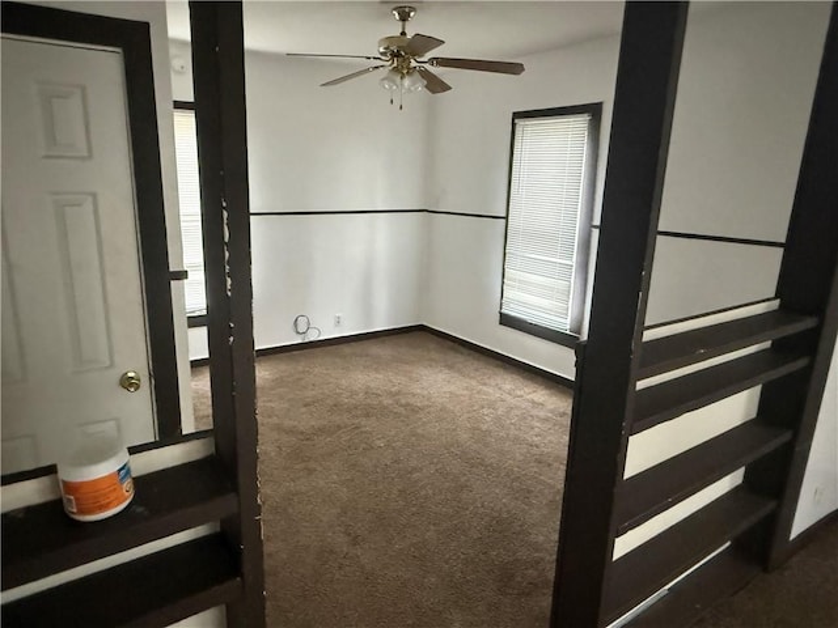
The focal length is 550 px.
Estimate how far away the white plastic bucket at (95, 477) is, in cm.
90.4
